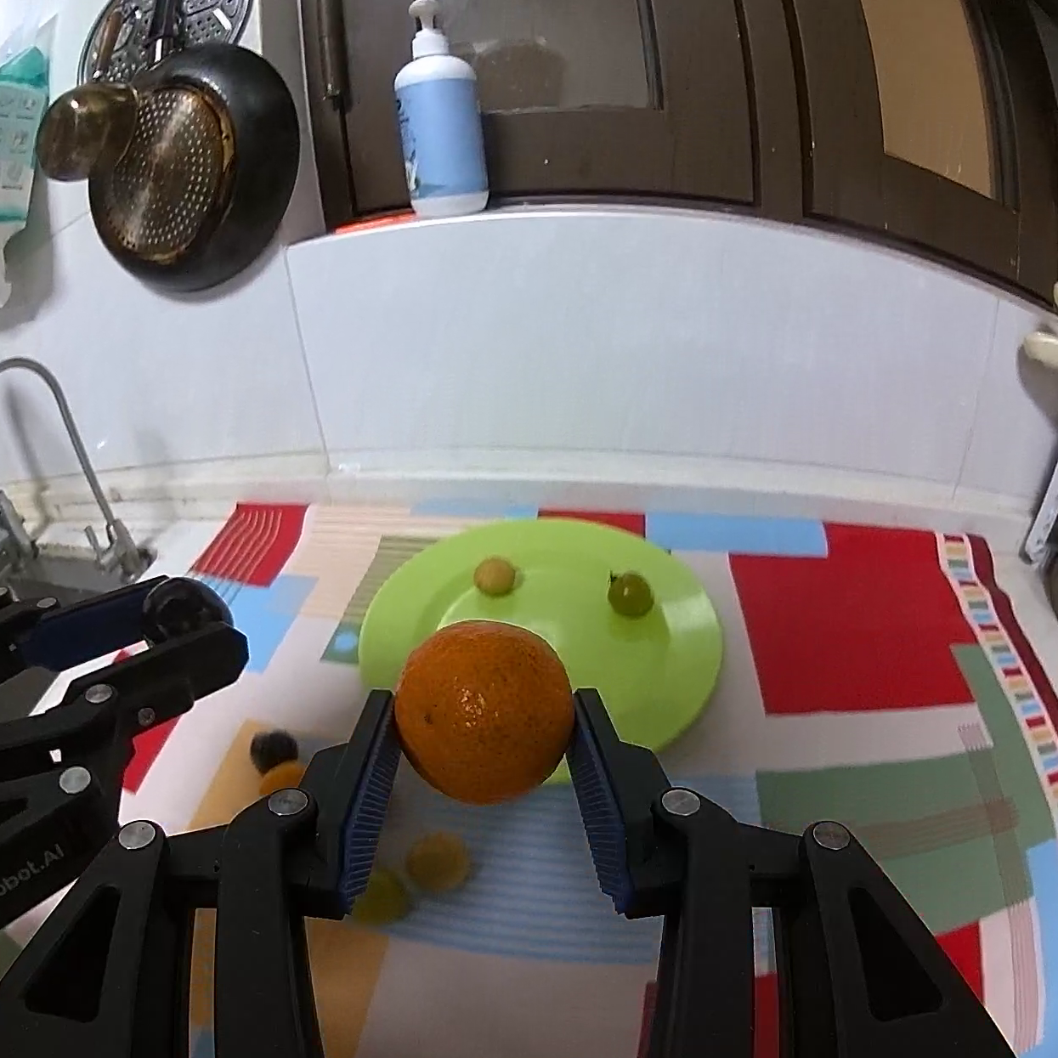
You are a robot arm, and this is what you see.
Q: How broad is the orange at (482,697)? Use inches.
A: Around 1.4 inches across.
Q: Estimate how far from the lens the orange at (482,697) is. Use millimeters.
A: Around 100 millimeters.
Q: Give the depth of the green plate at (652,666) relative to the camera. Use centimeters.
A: I'd estimate 28.7 centimeters.
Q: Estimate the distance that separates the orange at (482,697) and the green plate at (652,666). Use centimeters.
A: I get 21.4 centimeters.
